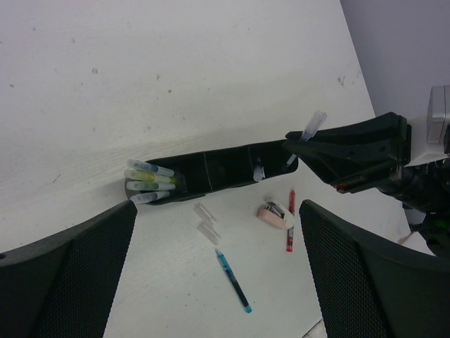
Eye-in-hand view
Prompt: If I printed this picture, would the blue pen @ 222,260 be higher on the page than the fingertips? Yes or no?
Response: no

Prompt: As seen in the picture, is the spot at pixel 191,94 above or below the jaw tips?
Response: above

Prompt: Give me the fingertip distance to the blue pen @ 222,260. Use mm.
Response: 315

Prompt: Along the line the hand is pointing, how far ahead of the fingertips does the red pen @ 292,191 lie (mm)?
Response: 244

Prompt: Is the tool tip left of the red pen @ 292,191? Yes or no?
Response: yes

